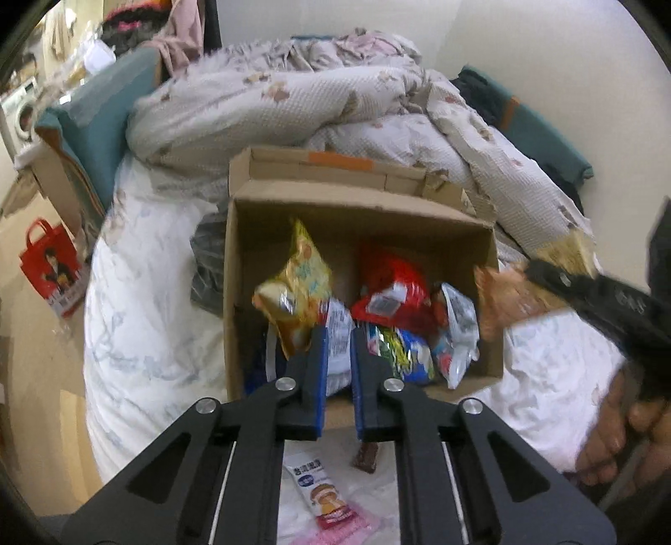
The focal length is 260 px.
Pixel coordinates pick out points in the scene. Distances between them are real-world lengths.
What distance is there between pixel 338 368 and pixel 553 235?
0.484m

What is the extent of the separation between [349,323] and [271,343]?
0.077 meters

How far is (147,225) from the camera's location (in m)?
0.325

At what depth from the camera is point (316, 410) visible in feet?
0.235

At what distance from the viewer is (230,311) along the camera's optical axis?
0.178 metres

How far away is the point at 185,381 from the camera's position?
9.23 inches

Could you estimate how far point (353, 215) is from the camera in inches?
9.12

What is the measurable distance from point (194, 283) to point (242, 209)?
0.145m

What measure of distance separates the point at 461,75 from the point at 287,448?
1.515m

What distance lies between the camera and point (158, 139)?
0.320 meters

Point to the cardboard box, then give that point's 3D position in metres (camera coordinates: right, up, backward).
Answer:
[252, 268], at (-0.095, 0.000, -0.278)

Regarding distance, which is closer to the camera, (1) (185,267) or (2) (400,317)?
(2) (400,317)

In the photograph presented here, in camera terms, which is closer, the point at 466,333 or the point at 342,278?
the point at 466,333

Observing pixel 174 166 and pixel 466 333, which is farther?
pixel 174 166

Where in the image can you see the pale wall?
[524,63]

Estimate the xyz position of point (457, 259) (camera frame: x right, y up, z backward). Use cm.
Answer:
(16.3, 1.3, -32.3)

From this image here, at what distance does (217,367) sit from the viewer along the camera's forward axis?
0.254 metres

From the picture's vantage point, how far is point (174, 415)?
0.204m

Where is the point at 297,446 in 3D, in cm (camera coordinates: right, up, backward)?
(-4.3, -19.0, -22.7)
